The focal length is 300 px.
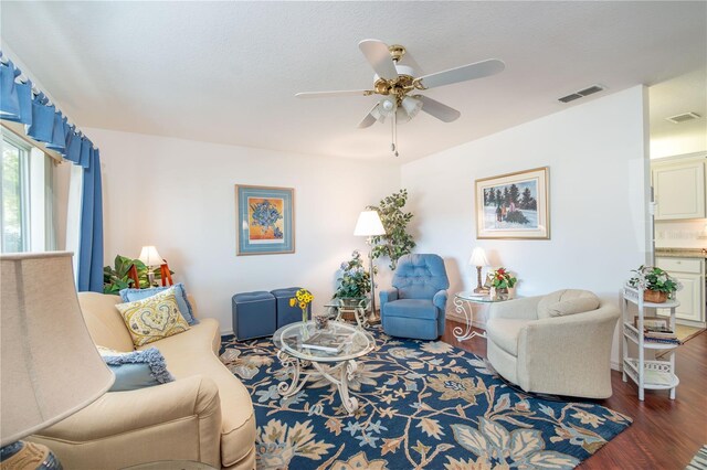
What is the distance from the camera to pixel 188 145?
3.88 metres

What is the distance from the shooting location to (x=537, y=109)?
3.14m

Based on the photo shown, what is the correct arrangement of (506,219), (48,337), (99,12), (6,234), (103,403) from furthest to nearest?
(506,219)
(6,234)
(99,12)
(103,403)
(48,337)

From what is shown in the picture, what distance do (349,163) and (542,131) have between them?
2.73 metres

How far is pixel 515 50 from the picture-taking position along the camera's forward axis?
2076 mm

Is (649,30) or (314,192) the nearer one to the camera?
(649,30)

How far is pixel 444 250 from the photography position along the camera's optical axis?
4727mm

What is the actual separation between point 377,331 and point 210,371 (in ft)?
8.16

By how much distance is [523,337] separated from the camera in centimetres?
236

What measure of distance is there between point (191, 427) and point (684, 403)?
3303 millimetres

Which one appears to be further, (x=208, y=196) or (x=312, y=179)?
(x=312, y=179)

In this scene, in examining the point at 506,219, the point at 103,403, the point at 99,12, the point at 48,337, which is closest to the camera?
the point at 48,337

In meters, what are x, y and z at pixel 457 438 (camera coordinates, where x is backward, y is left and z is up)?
(-1.92, -0.66, -1.29)

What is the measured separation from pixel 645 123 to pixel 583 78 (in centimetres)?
73

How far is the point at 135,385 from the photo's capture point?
130 centimetres

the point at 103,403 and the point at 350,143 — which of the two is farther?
the point at 350,143

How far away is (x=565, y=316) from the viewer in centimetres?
240

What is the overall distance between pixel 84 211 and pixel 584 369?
4.42 meters

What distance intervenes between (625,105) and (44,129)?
4487mm

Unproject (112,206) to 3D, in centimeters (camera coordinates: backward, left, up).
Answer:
(-349, 277, 32)

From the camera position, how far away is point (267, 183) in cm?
436

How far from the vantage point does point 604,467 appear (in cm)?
167

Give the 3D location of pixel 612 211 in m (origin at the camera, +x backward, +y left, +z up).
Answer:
(-2.86, -2.44, 0.22)
